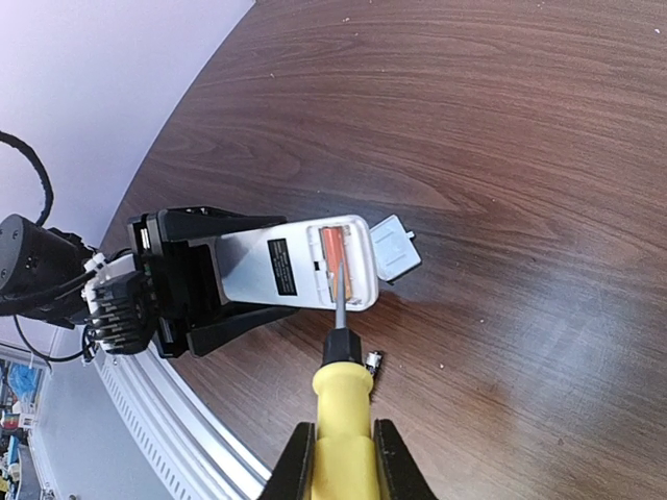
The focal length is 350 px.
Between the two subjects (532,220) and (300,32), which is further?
(300,32)

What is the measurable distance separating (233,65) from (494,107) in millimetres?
488

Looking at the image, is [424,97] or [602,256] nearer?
[602,256]

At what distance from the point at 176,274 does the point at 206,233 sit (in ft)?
0.120

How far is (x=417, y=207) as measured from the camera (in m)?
0.288

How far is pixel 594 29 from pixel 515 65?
11.0cm

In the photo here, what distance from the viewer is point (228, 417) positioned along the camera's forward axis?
30.6 centimetres

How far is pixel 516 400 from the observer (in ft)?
0.654

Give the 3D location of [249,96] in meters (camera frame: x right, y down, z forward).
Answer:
(-0.135, -0.230, 0.493)

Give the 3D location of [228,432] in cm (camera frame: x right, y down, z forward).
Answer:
(-10.6, 17.9, 29.9)

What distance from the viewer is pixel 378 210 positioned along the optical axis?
1.003 ft

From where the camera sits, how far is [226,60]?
60.2 cm

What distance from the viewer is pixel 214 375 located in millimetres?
334

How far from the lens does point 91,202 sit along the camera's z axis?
0.591 metres

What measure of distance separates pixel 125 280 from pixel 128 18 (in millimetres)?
712

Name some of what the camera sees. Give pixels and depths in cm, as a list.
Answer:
- yellow-handled screwdriver (343,407): 8.9 cm

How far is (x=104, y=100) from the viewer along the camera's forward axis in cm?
55.8
